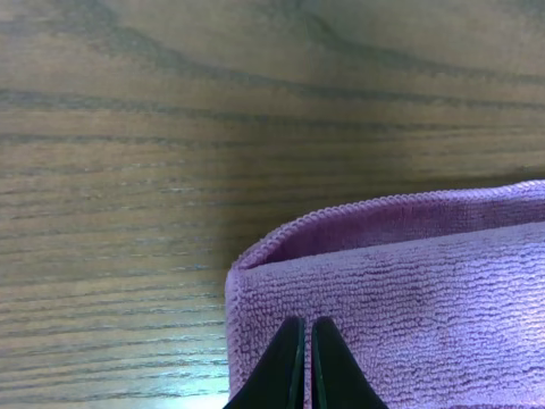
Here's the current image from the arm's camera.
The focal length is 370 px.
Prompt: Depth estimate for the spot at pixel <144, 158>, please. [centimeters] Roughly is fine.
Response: Roughly 16 centimeters

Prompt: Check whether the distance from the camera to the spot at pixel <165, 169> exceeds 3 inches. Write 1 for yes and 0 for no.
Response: 1

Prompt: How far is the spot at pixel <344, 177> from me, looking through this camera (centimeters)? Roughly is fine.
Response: Roughly 15 centimeters

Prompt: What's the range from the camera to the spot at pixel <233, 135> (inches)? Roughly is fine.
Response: Roughly 6 inches

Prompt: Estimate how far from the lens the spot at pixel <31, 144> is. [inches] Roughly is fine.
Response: Roughly 6 inches

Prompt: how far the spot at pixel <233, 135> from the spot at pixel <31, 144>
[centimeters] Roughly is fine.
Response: Roughly 8 centimeters

